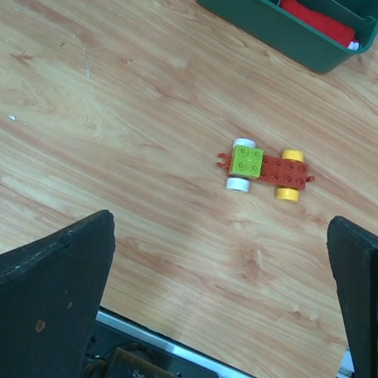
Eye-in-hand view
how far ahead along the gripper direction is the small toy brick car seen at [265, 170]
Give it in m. 0.193
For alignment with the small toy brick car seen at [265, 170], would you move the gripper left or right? right
